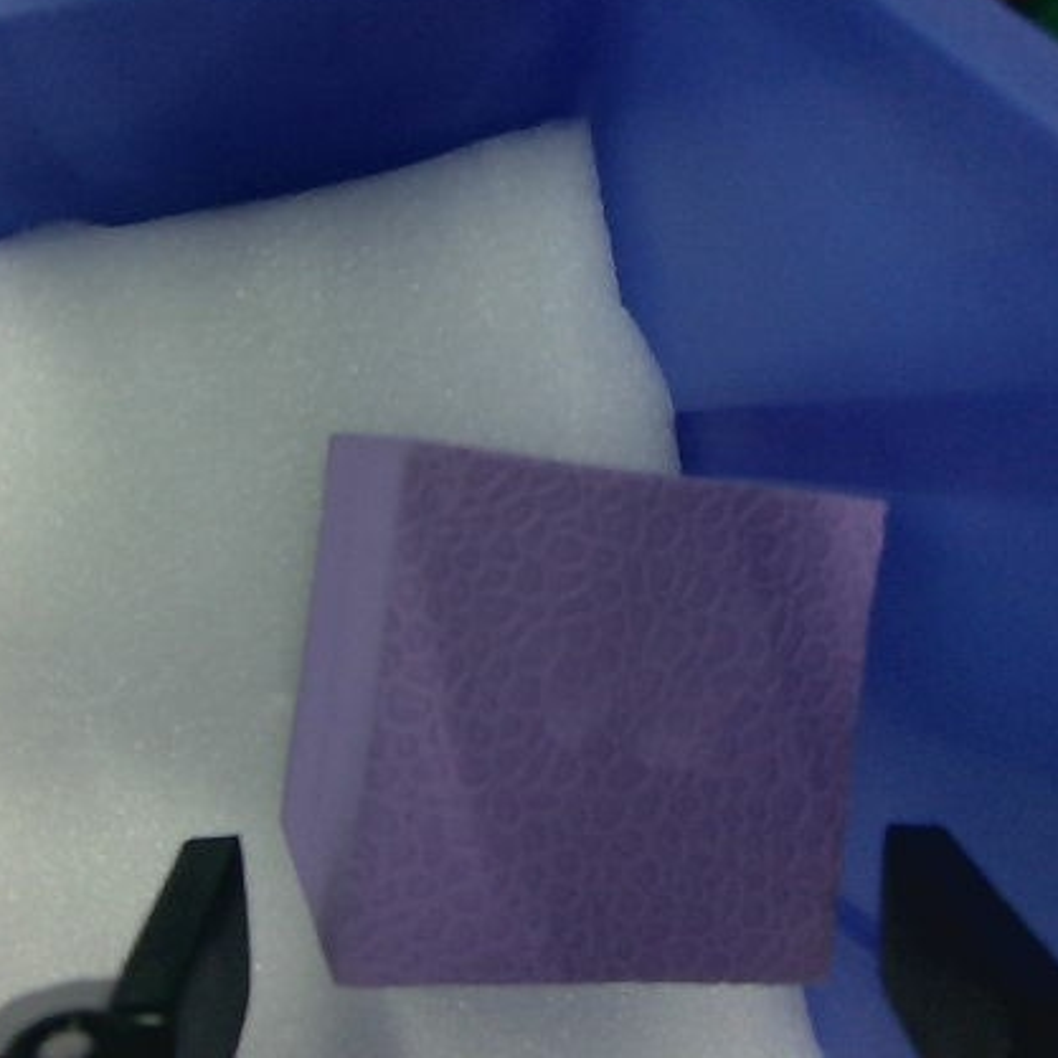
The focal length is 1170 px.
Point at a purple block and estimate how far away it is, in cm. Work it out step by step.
Pixel: (587, 719)
Edges: (545, 983), (608, 469)
Size in the image = sqrt((608 - 545)^2 + (983 - 469)^2) = 518 px
Real size: about 5.9 cm
Distance from the camera = focal length * real size / size in the image = 1170 * 5.9 / 518 = 13.3 cm
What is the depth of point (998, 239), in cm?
11.8
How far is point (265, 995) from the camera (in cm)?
18.6
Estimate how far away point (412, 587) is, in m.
0.128
